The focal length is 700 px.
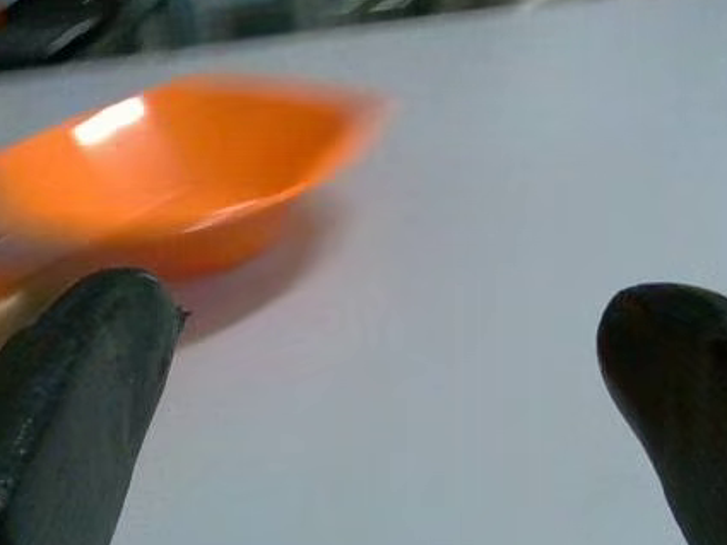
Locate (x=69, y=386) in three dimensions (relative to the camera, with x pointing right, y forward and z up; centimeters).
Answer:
(-2.9, 6.7, -1.1)

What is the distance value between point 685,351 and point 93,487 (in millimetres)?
69

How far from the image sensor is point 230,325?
1.070 ft

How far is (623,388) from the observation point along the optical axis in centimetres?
10.0

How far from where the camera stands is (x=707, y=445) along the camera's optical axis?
8.1cm

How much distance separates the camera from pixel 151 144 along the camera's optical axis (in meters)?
0.427

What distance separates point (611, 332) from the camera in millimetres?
102

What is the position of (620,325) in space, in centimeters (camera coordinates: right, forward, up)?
(3.6, 10.0, -0.7)

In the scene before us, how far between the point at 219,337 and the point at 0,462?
0.867ft

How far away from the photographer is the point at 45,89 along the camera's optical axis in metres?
0.780

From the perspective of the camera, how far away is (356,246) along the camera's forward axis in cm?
37.2

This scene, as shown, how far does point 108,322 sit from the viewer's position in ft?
0.260

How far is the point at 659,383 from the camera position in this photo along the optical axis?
9.1 cm

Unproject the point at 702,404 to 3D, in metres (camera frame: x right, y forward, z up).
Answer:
(0.039, 0.082, -0.015)
